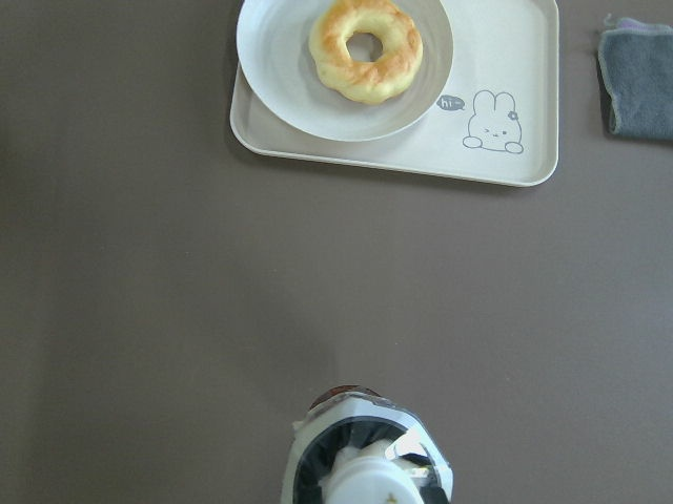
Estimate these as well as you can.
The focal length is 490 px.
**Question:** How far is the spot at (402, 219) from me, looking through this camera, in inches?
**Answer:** The spot at (402, 219) sits about 14.9 inches away.

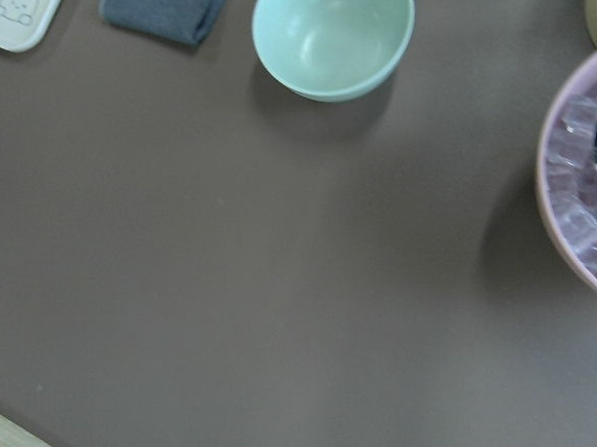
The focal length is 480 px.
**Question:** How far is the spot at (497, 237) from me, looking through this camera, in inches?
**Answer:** The spot at (497, 237) sits about 15.3 inches away.

